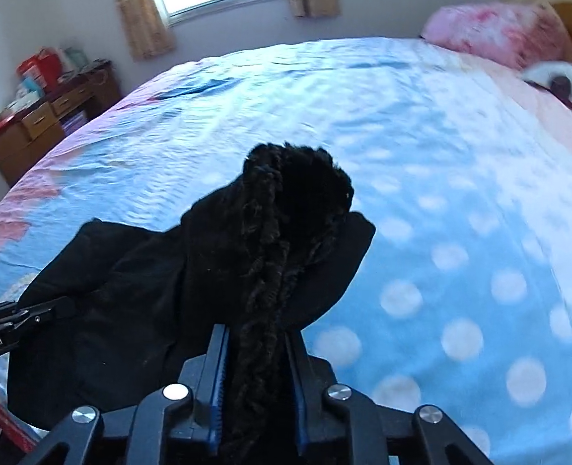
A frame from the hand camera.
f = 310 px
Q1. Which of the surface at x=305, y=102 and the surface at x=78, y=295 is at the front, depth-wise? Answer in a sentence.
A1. The nearer to the camera, of the surface at x=305, y=102 and the surface at x=78, y=295, is the surface at x=78, y=295.

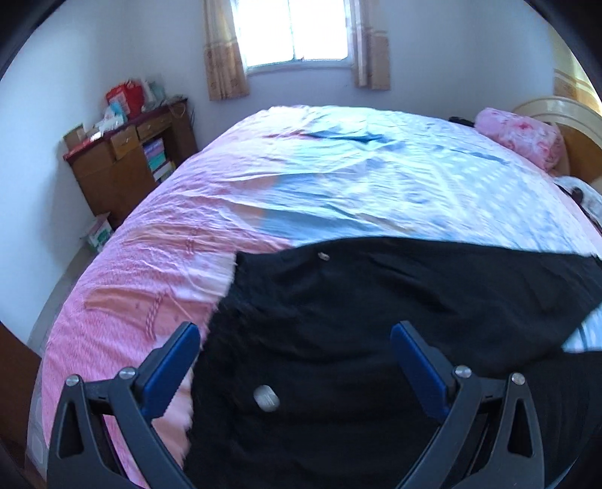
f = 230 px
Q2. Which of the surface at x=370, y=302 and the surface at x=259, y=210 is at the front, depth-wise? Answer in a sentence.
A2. The nearer to the camera, of the surface at x=370, y=302 and the surface at x=259, y=210, is the surface at x=370, y=302.

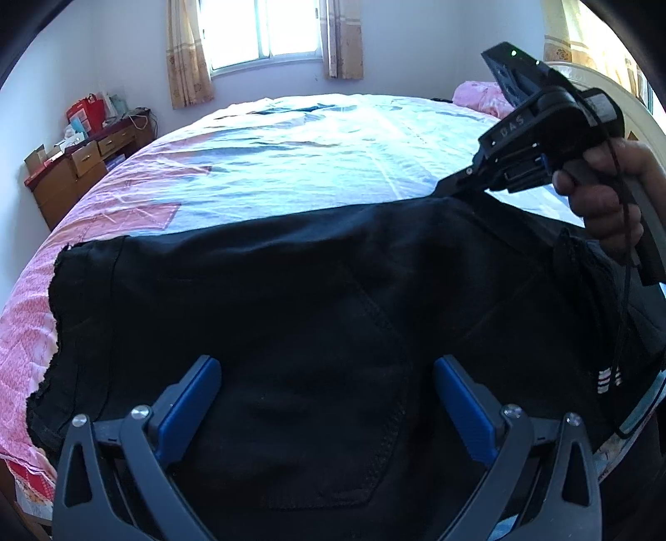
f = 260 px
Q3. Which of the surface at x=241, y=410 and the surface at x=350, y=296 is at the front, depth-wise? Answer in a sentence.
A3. The nearer to the camera, of the surface at x=241, y=410 and the surface at x=350, y=296, is the surface at x=241, y=410.

